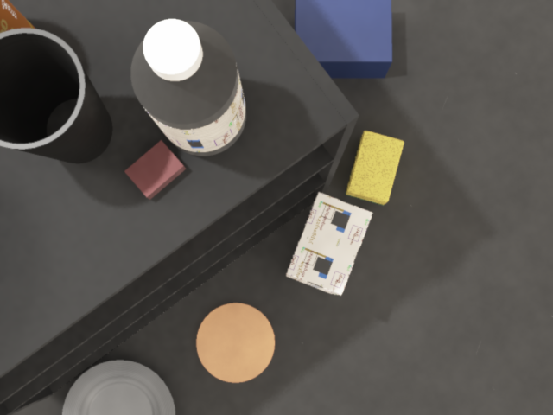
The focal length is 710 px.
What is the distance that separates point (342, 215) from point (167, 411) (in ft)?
1.21

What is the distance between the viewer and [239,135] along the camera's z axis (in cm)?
51.8

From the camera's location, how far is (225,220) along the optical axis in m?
0.66

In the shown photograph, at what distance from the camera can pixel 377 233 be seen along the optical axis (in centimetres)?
95.9

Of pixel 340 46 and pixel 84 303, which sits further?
pixel 340 46

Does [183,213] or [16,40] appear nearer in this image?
[16,40]

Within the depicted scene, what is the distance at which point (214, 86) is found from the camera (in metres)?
0.41

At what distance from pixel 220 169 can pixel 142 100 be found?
114mm

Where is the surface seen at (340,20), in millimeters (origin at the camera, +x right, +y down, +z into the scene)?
(84, -243, 917)

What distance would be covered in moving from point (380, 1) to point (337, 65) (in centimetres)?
9.9

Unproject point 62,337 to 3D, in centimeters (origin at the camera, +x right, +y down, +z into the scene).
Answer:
(-19.7, 11.9, 64.9)

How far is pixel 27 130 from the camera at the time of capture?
0.48 metres

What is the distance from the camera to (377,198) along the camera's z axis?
92.6cm

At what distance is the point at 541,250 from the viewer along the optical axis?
953 millimetres

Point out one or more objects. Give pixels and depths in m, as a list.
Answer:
- coaster [235, 342]: 0.941 m
- block [155, 169]: 0.504 m
- box [329, 244]: 0.769 m
- cup [48, 99]: 0.504 m

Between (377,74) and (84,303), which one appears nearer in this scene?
(84,303)

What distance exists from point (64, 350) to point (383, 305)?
1.482ft

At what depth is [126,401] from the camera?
3.066 feet
